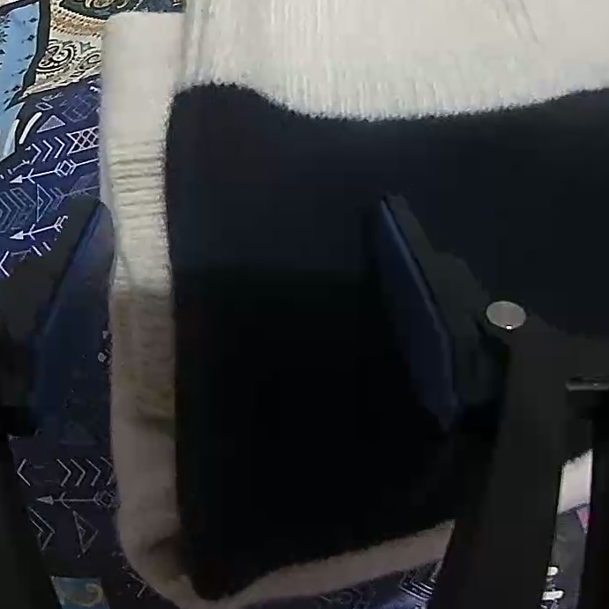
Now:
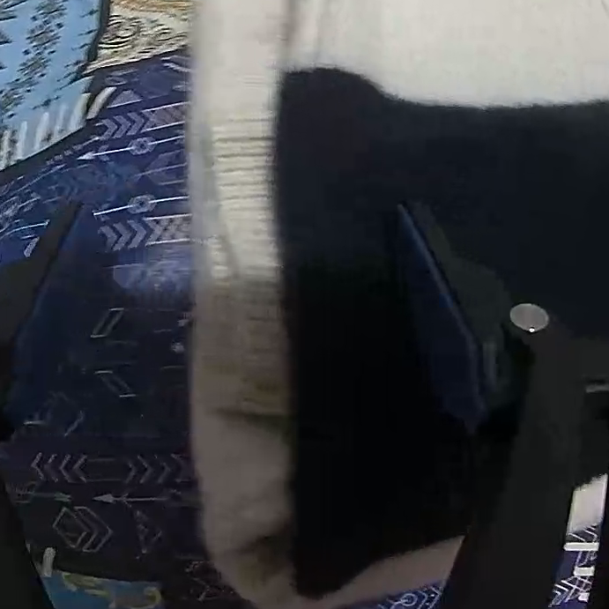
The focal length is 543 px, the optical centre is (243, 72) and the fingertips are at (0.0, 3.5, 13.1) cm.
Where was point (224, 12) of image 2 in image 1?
[128, 38]
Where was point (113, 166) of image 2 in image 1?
[40, 188]
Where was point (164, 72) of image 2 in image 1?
[89, 96]
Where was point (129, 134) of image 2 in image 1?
[54, 157]
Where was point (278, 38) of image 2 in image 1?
[177, 60]
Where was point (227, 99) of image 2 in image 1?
[128, 122]
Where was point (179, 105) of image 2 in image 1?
[97, 128]
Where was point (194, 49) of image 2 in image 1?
[104, 75]
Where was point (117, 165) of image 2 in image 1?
[44, 187]
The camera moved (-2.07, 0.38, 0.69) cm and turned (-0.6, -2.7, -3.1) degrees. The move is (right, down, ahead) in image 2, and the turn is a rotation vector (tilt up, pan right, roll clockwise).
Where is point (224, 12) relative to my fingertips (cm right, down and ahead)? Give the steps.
Same point in image 1: (128, 38)
Lens distortion: small
Without the rotation = (128, 38) rotated by (0.6, 2.7, 3.1) degrees = (157, 27)
Shift in x = 157 - 224 = -67 px
Pixels from centre = 157 - 243 = -86 px
Depth = (focal length * move right - pixels from centre * move ahead) / shift = (543 * (-2.07) - (-86) * 0.69) / (-67) = (-1124.01 - (-59.34)) / (-67) = -1064.67 / (-67) = 15.9 cm
Right of the camera = (x - centre x) * depth / focal length = (224 - 243) * 15.9 / 543 = -0.6 cm
Down from the camera = (y - centre y) * depth / focal length = (12 - 72) * 15.9 / 543 = -1.8 cm
From the fingertips = (right, down, depth) - fingertips = (-0.6, -1.8, 15.9) - (0.0, 3.5, 13.1) = (-0.6, -5.3, 2.8) cm
Would closing now pinch that exact spot? no
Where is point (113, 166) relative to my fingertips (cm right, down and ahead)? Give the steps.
Same point in image 1: (40, 188)
Lens distortion: too large to triangulate
Depth by eye ~ 16.9 cm
Right of the camera ~ -4.2 cm
Down from the camera ~ 3.0 cm
From the fingertips = (right, down, depth) - fingertips = (-4.2, 3.0, 16.9) - (0.0, 3.5, 13.1) = (-4.2, -0.5, 3.8) cm
Would closing now pinch that exact spot? no
